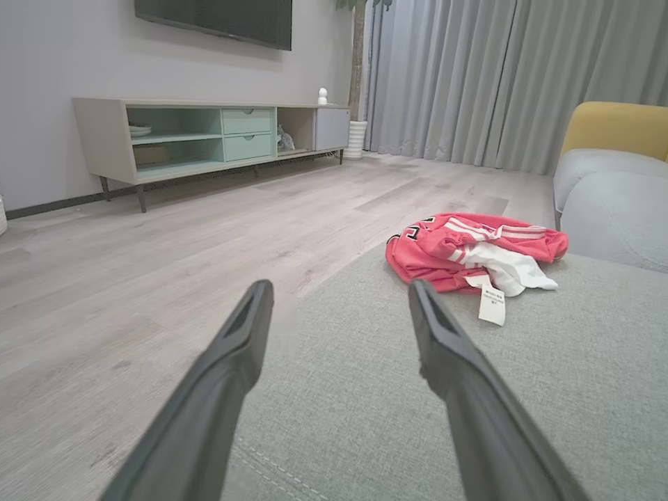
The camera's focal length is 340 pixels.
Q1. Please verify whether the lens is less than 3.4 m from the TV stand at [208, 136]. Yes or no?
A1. Yes

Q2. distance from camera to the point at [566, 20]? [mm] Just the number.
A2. 2901

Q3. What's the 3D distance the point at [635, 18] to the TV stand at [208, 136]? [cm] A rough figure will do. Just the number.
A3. 351

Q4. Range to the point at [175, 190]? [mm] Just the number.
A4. 2106

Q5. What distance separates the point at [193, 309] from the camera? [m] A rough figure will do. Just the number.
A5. 0.96

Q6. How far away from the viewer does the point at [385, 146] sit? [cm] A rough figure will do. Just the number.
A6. 403

